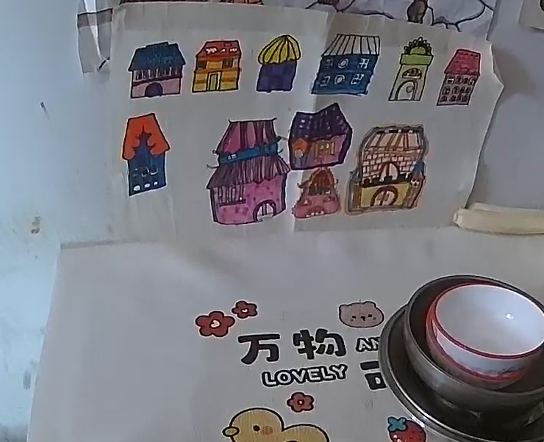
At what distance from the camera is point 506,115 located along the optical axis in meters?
0.560

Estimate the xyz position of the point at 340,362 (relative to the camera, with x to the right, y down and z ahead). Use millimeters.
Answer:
(55, 114, 434)

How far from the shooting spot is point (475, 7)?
488 mm

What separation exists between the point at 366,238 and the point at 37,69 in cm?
37.9

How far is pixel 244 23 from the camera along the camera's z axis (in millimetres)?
472

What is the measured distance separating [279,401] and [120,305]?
0.581 ft

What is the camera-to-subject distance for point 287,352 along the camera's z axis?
1.455 feet

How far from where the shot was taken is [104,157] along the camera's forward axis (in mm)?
516

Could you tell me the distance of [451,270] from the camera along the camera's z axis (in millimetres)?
546

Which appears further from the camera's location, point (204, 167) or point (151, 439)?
point (204, 167)

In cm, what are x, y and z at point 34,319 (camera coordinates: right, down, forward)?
(-27.9, 9.9, 59.4)

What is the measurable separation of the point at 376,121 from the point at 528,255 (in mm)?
233

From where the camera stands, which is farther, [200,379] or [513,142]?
[513,142]

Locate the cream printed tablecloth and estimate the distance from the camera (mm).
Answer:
(153, 393), 402 mm

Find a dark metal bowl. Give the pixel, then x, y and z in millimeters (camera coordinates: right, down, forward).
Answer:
(447,374), at (118, 103, 349)

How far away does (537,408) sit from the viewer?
0.352 m

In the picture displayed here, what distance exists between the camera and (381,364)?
1.277ft

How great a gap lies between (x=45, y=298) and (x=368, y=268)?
35.6cm

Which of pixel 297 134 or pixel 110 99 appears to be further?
pixel 297 134
